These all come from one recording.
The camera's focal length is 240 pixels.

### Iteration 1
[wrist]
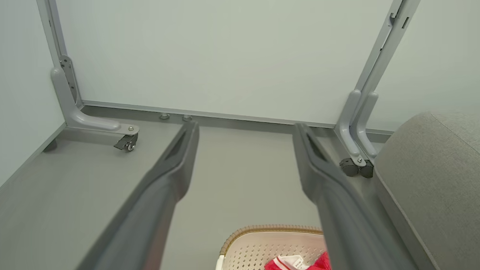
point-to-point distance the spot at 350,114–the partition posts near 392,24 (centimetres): 32.7
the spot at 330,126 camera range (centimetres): 92.1

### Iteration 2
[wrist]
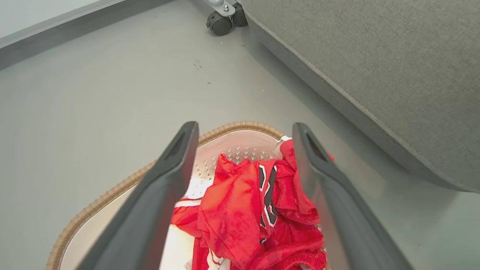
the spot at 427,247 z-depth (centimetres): 39.7

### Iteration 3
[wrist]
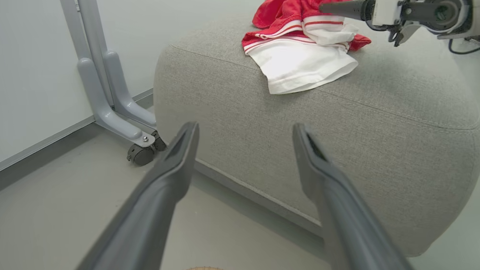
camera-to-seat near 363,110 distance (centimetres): 30.0

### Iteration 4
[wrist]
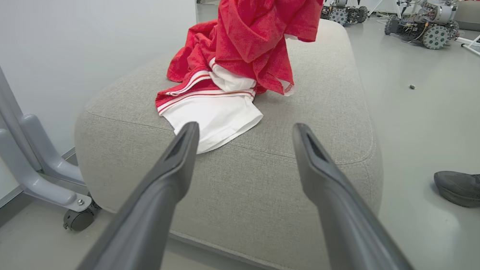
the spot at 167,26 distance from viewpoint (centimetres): 104.1
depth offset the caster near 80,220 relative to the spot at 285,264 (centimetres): 16.5
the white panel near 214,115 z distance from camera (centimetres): 35.0
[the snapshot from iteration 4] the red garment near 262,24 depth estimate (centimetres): 32.0

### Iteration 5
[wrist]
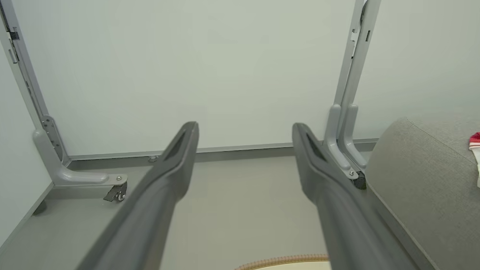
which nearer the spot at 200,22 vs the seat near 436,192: seat near 436,192
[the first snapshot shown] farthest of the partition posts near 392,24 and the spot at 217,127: spot at 217,127
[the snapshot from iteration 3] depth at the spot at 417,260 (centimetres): 47.9
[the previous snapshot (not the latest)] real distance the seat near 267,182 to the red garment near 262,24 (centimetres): 22.1
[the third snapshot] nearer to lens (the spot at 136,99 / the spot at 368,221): spot at 368,221
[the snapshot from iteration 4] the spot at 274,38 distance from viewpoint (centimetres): 32.6
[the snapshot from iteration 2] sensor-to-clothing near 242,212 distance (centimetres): 29.1
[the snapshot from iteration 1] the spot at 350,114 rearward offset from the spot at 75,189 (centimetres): 24.2
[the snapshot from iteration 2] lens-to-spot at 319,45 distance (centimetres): 36.9
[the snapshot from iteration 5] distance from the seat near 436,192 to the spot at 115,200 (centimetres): 83.2
